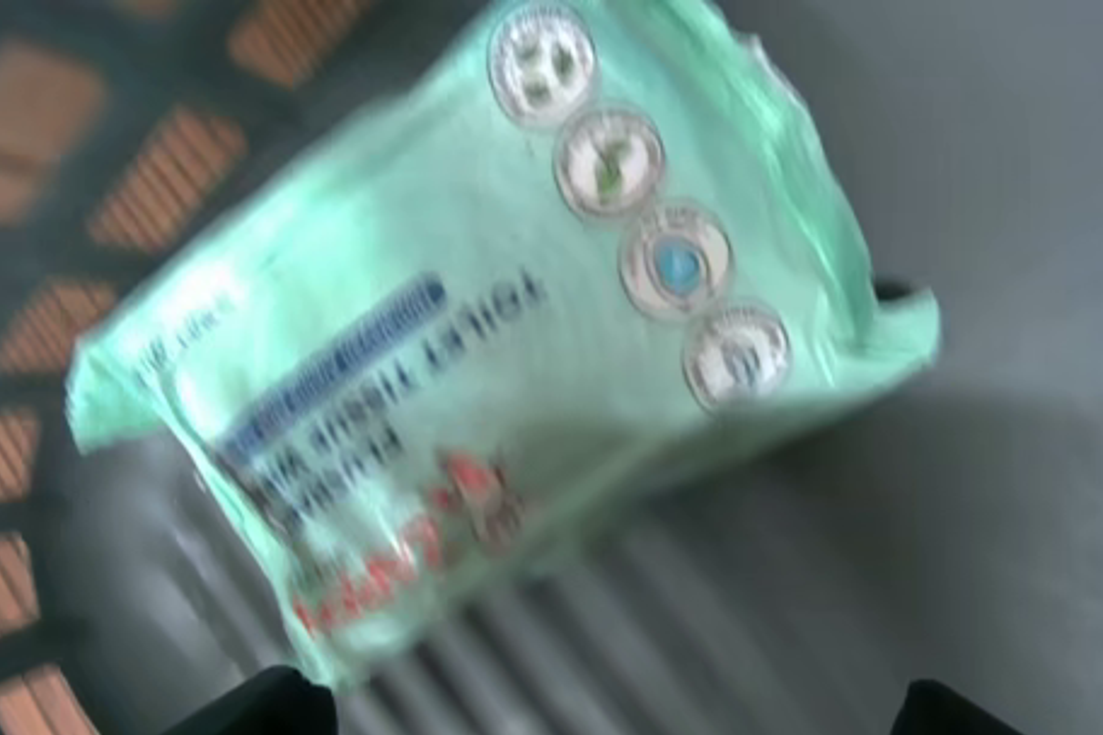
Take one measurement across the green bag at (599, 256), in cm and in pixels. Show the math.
Physical size: about 10.4 cm
Edges: (223, 506), (810, 117)
Size in the image = sqrt((810 - 223)^2 + (506 - 117)^2) = 704 px
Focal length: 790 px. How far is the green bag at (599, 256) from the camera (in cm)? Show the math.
Depth = focal length * physical size / size in the image = 790 * 10.4 / 704 = 11.7 cm
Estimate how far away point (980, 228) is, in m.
0.109
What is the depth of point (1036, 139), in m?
0.106
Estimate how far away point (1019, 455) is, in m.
0.113
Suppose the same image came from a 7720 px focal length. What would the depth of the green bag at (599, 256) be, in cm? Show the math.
Depth = focal length * physical size / size in the image = 7720 * 10.4 / 704 = 114.0 cm
